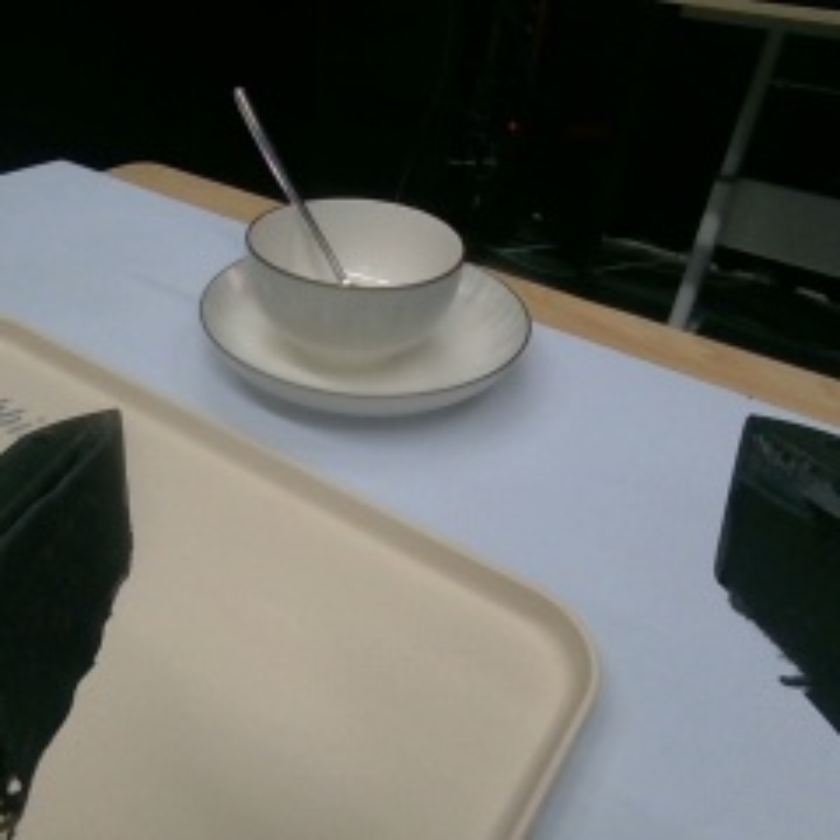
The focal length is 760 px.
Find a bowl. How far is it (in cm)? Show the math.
Pixel: (351, 323)
Edge pixels: (253, 281), (456, 281)
Apparent span = 456 - 253 = 203 px
Real span ≈ 9.8 cm
Depth = focal length * real span / apparent span = 760 * 9.8 / 203 = 36.7 cm
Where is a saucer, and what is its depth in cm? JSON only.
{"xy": [456, 379], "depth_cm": 40.2}
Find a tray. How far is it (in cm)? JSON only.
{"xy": [341, 684], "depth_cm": 25.6}
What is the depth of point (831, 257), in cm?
157.8
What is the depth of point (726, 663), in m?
0.27
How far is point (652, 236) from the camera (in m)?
2.01
